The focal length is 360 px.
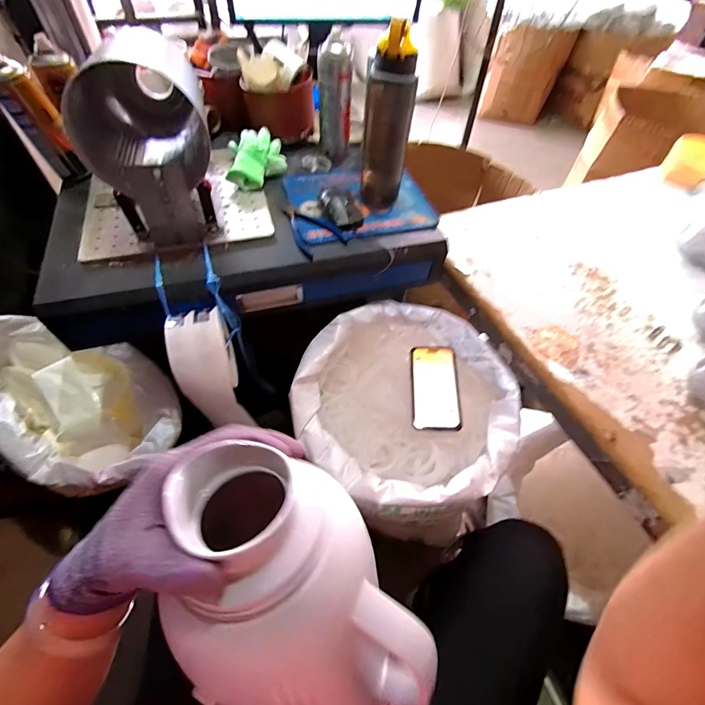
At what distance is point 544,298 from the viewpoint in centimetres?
66.1

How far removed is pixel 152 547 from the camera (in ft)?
0.677

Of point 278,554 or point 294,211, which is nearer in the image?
point 278,554

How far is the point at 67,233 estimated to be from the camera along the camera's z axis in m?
0.550

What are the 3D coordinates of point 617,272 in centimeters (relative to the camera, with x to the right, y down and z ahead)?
(53.5, -16.1, 72.3)

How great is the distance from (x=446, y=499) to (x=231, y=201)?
24.18 inches

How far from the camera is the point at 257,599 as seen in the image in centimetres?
20.0

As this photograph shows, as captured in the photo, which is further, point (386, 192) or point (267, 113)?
point (267, 113)

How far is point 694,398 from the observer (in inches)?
21.34

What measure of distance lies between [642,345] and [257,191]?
2.396 feet

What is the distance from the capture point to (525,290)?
66.9 centimetres

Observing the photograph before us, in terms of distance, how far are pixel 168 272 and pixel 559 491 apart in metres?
0.863

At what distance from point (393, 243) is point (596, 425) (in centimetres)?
41.8

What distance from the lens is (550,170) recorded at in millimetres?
2184

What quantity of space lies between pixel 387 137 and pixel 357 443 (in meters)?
0.509

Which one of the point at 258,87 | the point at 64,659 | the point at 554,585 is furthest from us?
the point at 258,87

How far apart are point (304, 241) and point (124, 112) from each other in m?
0.367

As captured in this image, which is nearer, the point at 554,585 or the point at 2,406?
the point at 554,585

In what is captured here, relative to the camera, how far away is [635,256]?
2.547ft

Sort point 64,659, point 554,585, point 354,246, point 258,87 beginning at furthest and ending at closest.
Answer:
1. point 258,87
2. point 354,246
3. point 554,585
4. point 64,659

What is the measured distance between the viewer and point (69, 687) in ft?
0.876

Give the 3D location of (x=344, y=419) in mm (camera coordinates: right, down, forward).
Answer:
(-15, 119, 639)

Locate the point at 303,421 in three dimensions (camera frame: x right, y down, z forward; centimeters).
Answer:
(-8.4, 11.7, 60.8)
